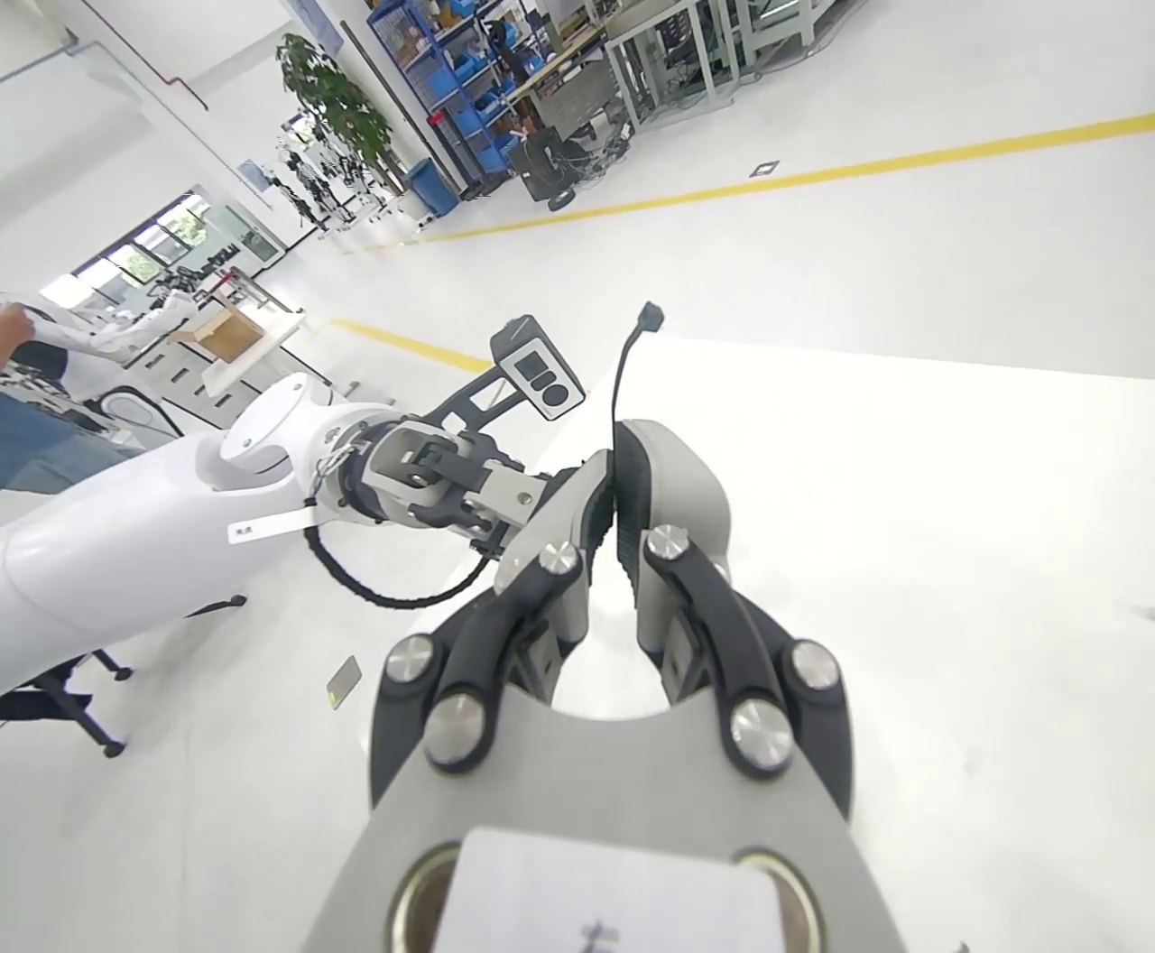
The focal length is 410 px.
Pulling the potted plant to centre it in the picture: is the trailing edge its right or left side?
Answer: left
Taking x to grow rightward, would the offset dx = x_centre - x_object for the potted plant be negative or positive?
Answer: positive
